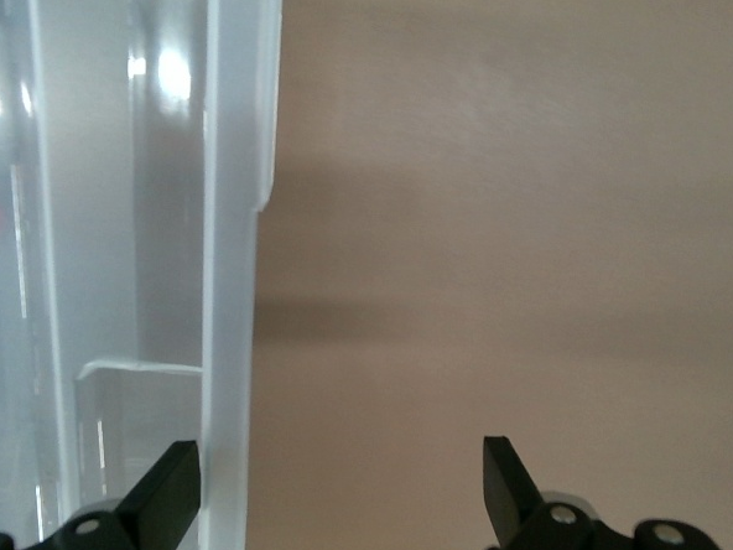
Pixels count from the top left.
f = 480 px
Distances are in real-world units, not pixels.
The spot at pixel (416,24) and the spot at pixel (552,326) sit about 0.21 m from each other.
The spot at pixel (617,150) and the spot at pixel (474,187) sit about 0.09 m from each other.
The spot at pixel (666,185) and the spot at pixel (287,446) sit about 0.31 m from each other.
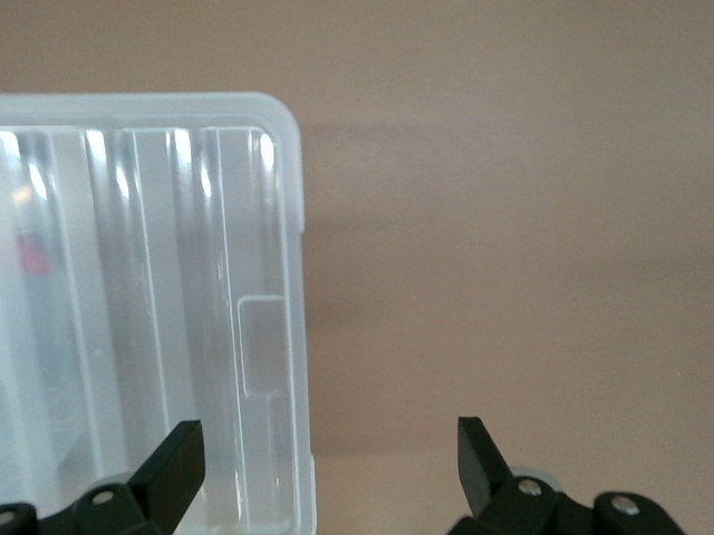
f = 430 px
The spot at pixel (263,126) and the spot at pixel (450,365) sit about 0.37 m from each other.
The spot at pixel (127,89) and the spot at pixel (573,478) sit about 0.74 m from each other.
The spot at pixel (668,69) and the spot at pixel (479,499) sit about 0.57 m from each other.
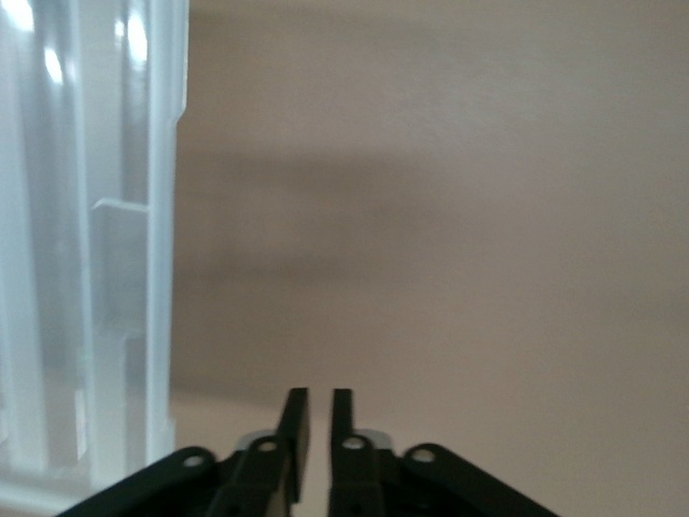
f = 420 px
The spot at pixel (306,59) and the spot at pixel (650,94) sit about 0.29 m from each other.
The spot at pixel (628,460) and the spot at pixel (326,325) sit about 0.36 m from each other.
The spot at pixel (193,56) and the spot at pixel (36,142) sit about 0.18 m from each other.
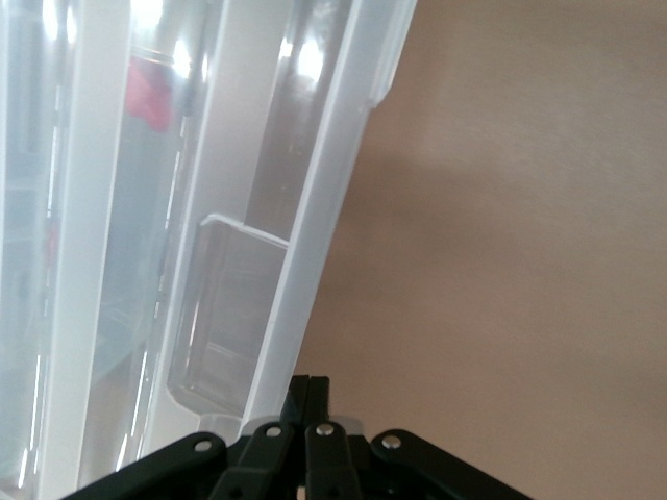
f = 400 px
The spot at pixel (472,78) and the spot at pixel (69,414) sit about 0.32 m from each other.
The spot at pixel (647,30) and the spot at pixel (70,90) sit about 0.32 m from each other.
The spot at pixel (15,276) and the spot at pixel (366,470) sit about 0.20 m from each other.
